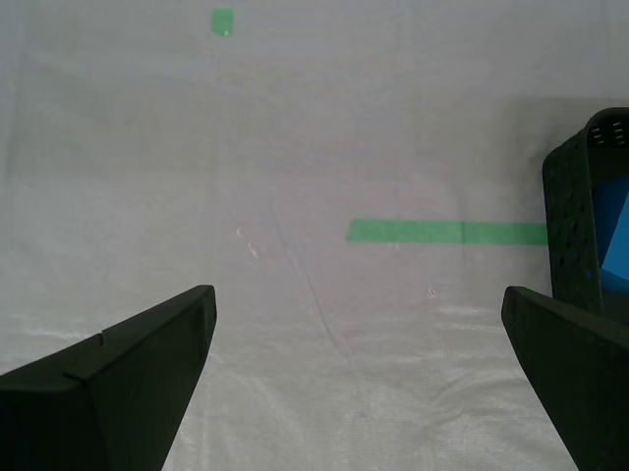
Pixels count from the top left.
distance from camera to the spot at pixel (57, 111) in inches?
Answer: The distance between the camera and the spot at pixel (57, 111) comes out to 12.7 inches.
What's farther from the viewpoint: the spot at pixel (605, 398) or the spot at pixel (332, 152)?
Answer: Between the spot at pixel (605, 398) and the spot at pixel (332, 152), the greater distance from the camera belongs to the spot at pixel (332, 152).
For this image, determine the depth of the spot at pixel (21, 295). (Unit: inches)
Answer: The spot at pixel (21, 295) has a depth from the camera of 11.8 inches.
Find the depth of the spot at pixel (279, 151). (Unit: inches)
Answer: By my estimate, the spot at pixel (279, 151) is 12.7 inches from the camera.
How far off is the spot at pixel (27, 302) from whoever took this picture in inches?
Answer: The scene depth at the spot at pixel (27, 302) is 11.7 inches.
